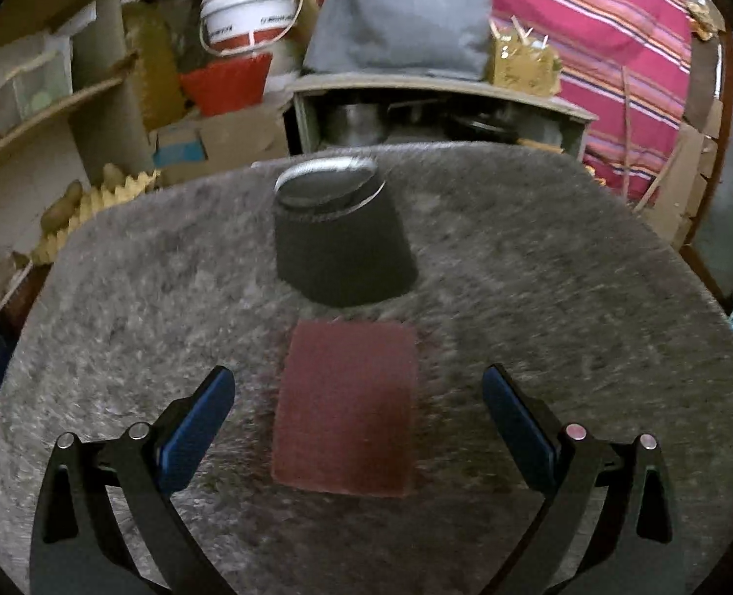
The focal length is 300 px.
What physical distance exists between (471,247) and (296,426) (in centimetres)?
16.8

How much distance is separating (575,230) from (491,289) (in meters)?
0.132

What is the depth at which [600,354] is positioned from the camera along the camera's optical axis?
0.470 feet

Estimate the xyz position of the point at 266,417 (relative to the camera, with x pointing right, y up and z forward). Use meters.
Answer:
(-0.048, -0.059, 0.133)

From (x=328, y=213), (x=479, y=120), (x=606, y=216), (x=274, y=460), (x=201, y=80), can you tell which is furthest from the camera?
(x=479, y=120)

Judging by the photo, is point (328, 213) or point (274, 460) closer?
point (274, 460)

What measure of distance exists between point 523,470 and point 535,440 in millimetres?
12

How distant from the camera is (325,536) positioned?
9.6 centimetres

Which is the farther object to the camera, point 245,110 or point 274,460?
point 245,110

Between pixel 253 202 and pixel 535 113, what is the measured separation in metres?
0.796

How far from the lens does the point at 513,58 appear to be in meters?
0.475

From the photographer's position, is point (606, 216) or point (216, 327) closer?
point (216, 327)

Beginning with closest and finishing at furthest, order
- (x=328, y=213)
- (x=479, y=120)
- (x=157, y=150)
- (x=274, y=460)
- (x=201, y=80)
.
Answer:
(x=274, y=460), (x=328, y=213), (x=201, y=80), (x=157, y=150), (x=479, y=120)

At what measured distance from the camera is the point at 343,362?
0.473ft

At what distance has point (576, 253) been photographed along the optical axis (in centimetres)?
20.5

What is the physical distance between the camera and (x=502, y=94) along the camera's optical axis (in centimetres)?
51.8

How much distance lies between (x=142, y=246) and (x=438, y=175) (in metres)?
0.301

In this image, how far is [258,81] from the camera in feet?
1.729

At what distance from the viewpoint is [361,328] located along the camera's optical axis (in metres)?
0.156

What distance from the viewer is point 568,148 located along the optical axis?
24.06 inches

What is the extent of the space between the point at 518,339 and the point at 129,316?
0.260 m

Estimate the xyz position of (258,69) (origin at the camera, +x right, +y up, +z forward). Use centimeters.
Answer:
(-23.6, 50.6, 50.2)

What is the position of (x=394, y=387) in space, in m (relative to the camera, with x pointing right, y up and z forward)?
(0.013, -0.041, 0.135)
